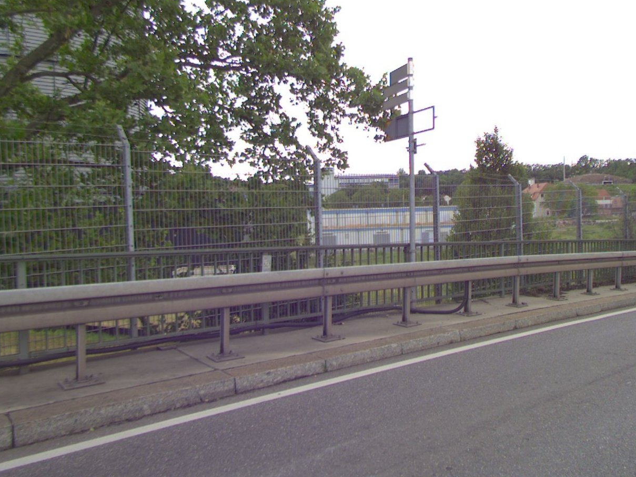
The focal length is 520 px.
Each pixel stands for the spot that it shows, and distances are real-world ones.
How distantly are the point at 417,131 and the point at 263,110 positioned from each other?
294 cm

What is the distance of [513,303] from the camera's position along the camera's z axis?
8387 millimetres

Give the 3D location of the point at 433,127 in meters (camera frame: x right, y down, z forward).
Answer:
(1.66, -1.52, 7.30)

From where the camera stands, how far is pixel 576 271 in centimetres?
1098

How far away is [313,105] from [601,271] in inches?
291

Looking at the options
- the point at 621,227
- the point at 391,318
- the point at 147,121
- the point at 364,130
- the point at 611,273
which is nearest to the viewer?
the point at 147,121

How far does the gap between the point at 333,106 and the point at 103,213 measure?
4731 mm

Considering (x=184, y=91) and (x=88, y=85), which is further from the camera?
(x=88, y=85)

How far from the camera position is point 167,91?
7542 millimetres

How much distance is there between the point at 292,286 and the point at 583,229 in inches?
343

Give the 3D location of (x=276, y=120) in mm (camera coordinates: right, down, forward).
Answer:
(-802, -2254, 10332)

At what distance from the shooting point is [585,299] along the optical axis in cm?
905

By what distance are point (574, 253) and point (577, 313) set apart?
1.39m

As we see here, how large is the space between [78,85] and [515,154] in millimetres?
10692

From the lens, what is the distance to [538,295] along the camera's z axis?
9.48 metres

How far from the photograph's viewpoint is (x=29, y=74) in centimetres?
781

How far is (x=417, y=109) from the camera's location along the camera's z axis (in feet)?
24.8

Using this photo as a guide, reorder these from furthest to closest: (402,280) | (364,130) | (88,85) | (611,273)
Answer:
1. (611,273)
2. (364,130)
3. (88,85)
4. (402,280)

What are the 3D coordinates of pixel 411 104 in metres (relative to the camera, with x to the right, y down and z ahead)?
(1.38, -1.89, 7.55)

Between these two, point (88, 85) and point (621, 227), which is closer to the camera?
point (88, 85)

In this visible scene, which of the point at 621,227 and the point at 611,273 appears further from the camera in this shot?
the point at 621,227

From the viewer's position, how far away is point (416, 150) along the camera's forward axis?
7622mm

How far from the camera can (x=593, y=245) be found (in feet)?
38.4
